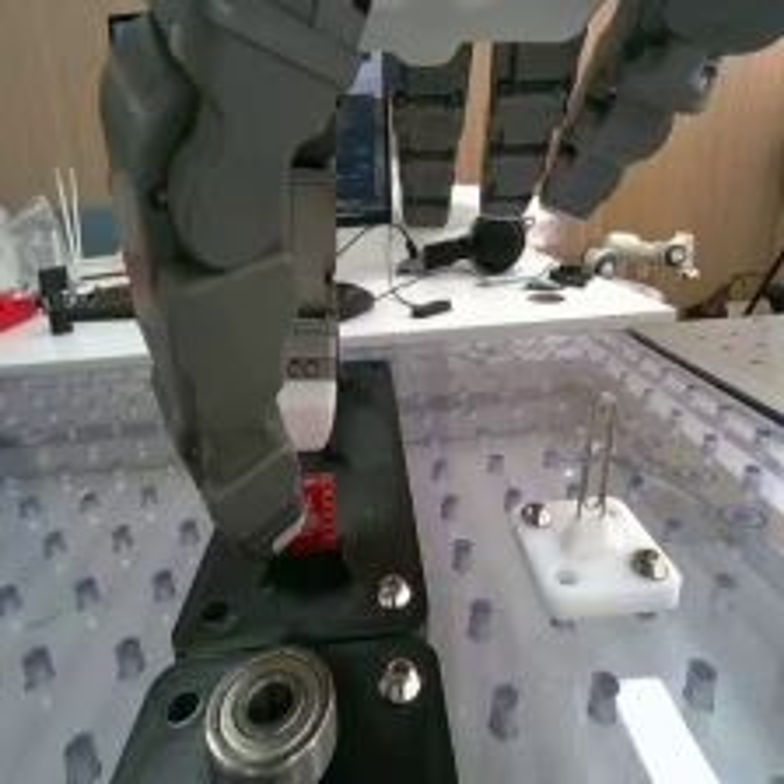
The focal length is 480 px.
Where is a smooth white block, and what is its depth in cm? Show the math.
Pixel: (603, 582)
Opposite edges: (526, 564), (662, 550)
Apparent size = √((662 − 526)² + (564 − 550)²) = 137 px
Actual size ≈ 3.9 cm
Depth = focal length × actual size / apparent size = 480 × 3.9 / 137 = 13.7 cm
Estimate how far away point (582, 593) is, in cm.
13.2
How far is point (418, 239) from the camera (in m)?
1.04
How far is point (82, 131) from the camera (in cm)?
247.3
